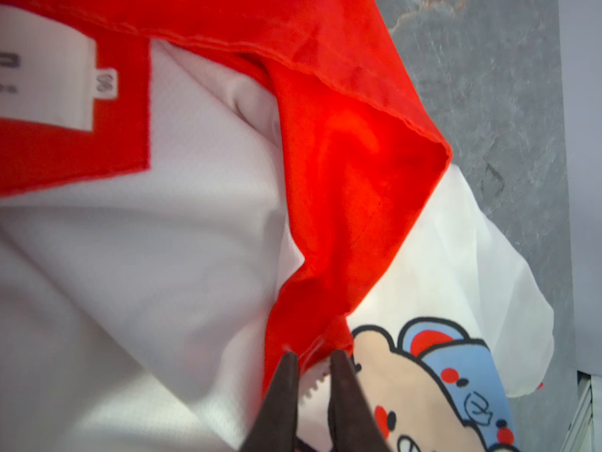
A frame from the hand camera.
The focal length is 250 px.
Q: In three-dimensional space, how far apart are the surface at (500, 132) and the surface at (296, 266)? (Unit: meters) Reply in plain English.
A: The surface at (500, 132) and the surface at (296, 266) sit about 0.263 m from each other.
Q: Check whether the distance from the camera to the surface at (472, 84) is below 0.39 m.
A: Yes
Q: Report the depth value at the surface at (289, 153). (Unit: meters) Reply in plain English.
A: The surface at (289, 153) is at a depth of 0.105 m.
